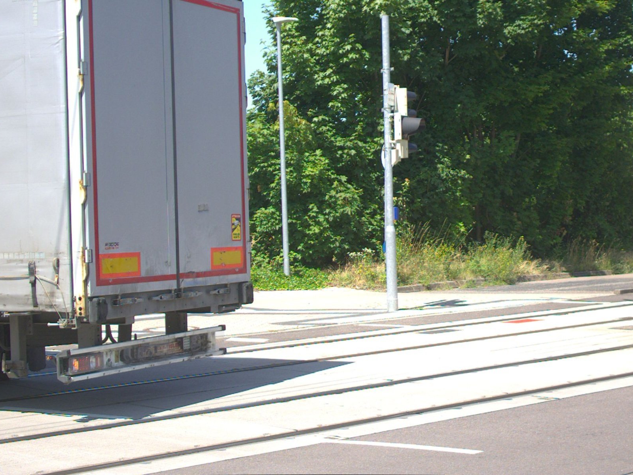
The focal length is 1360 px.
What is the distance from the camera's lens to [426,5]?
28482 millimetres

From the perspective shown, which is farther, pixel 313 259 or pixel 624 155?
pixel 624 155

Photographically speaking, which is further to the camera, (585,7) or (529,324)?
(585,7)

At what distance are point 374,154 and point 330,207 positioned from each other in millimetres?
1488

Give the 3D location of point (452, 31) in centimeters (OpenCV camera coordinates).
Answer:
(295, -444, 2937)

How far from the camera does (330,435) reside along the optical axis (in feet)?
33.4

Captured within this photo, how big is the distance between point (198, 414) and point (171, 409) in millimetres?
421

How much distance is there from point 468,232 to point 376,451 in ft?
69.7

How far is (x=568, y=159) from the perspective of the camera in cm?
3273

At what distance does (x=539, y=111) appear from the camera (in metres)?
31.6

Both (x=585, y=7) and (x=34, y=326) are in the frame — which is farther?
(x=585, y=7)

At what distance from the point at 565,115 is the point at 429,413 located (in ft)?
72.1

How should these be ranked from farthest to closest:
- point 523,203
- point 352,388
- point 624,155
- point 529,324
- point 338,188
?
1. point 624,155
2. point 523,203
3. point 338,188
4. point 529,324
5. point 352,388

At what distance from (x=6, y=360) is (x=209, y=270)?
3116 mm

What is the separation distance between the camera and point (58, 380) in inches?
450

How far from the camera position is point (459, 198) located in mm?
29949

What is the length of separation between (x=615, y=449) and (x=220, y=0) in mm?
5179

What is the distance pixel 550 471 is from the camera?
27.0 ft

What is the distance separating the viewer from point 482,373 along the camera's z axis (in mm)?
13554

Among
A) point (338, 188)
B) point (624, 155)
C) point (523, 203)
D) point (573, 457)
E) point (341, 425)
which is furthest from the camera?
point (624, 155)

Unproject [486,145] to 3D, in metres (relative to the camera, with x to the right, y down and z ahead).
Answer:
(3.82, -2.05, 30.50)

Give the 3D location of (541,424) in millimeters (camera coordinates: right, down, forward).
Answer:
(1695, 1400, 10217)

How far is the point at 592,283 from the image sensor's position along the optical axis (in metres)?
27.8
